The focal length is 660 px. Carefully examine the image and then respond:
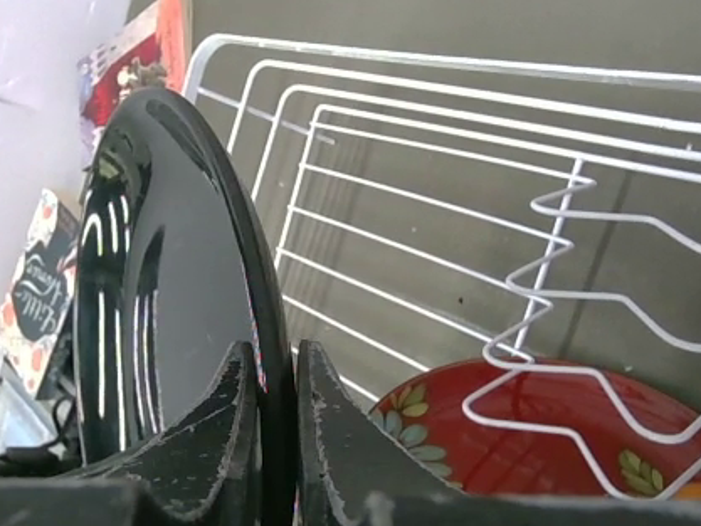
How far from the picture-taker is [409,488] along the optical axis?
7.4 centimetres

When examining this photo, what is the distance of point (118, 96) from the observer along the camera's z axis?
671mm

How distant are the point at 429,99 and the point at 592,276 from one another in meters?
0.15

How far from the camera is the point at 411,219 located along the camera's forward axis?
417 millimetres

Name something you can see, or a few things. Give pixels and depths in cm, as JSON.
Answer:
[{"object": "plate", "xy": [157, 294], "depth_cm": 20.4}]

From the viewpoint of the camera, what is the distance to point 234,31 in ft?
1.84

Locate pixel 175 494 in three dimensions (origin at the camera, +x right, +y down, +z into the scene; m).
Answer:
(-0.018, 0.024, 0.068)

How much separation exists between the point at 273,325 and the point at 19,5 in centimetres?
72.8

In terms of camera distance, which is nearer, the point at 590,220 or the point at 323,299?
the point at 590,220

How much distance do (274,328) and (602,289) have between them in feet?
0.85

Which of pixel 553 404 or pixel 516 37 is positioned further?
pixel 516 37

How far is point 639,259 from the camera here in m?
0.33

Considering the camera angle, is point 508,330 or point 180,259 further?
point 508,330

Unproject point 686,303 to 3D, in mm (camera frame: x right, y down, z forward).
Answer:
(153, 18, 312)

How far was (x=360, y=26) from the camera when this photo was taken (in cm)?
46.5

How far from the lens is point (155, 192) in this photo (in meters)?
0.19

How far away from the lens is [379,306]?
42.4cm

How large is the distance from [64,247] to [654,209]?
1.843 ft
